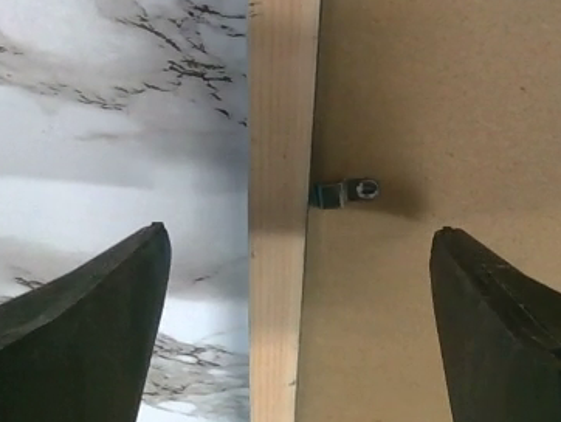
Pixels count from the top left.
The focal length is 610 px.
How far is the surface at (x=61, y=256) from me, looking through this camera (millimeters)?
186 mm
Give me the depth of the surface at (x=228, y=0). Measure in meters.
0.135 m
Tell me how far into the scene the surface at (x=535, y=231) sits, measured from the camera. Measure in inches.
6.5 in
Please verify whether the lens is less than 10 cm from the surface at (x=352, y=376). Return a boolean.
false
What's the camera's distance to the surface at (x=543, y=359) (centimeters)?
7.0 cm
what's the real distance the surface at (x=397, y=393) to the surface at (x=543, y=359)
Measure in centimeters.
15.1 cm
